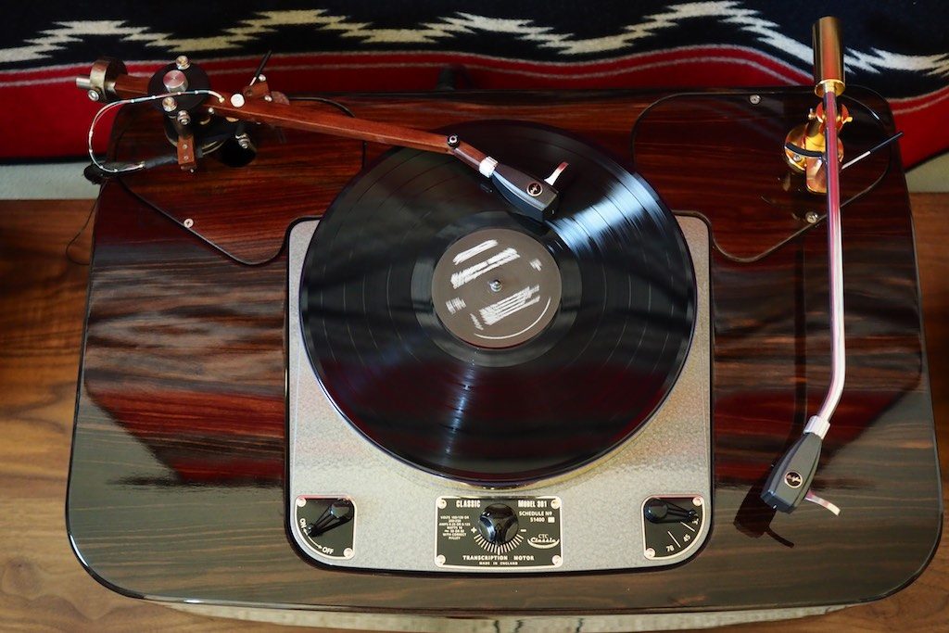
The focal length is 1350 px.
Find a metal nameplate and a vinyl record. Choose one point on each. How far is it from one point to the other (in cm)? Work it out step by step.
Metal nameplate: at (508, 553), depth: about 103.7 cm
Vinyl record: at (497, 310), depth: about 107.3 cm
Difference in the image plane: about 18.8 cm
Depth difference = 107.3 - 103.7 = 3.6 cm
Distance = sqrt(difference in the image plane^2 + depth difference^2) = sqrt(18.8^2 + 3.6^2) = 19.1 cm
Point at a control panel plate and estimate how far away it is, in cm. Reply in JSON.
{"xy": [579, 490], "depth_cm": 105.1}
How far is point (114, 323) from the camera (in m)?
1.118
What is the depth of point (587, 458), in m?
1.027
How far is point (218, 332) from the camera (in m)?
1.109
